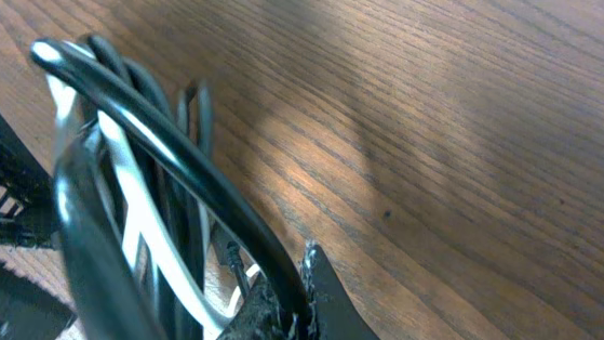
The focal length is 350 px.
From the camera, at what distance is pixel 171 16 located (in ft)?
0.804

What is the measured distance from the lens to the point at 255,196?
0.661 feet

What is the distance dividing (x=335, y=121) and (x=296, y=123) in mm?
24

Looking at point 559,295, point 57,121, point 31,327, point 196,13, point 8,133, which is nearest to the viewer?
point 31,327

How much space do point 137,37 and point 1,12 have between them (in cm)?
12.1

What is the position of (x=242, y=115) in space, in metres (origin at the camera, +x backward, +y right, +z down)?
(-0.218, -0.037, -0.034)

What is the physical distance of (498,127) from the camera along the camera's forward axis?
0.671 feet

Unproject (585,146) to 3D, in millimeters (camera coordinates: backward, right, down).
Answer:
(-198, 157, -13)

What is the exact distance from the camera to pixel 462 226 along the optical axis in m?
0.189

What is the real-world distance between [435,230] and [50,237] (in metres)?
0.180

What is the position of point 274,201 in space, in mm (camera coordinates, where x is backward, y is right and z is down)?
(-200, -15, 18)

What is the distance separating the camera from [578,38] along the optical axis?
0.717 feet

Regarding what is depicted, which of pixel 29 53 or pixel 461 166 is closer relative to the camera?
pixel 461 166

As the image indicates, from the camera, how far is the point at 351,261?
0.188 meters

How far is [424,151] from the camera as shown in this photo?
20.3 centimetres

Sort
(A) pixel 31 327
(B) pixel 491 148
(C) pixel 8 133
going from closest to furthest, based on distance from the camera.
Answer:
(A) pixel 31 327
(C) pixel 8 133
(B) pixel 491 148

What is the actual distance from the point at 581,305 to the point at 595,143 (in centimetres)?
8.8

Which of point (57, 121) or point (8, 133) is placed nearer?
point (8, 133)

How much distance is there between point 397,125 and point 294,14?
0.105 metres

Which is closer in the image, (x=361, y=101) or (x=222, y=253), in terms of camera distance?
(x=222, y=253)

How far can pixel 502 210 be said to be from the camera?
0.625ft

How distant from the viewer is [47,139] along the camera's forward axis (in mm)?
222

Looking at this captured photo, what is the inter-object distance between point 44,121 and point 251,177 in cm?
14.9
